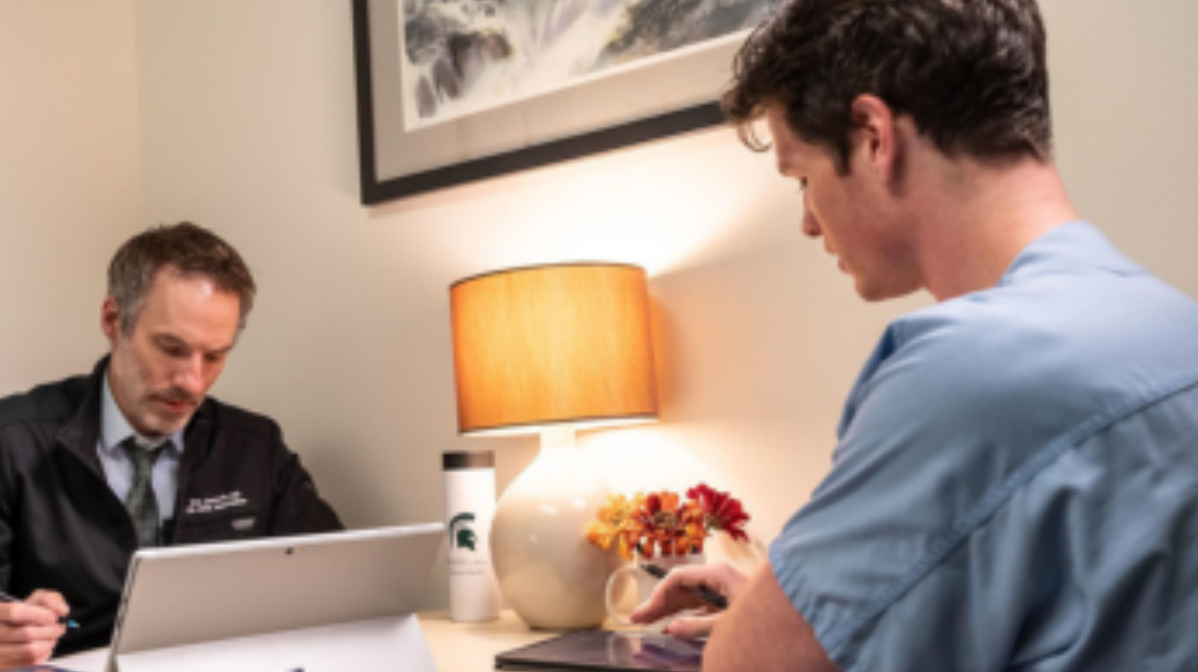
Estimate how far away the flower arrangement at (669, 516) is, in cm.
158.3
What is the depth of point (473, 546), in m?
1.754
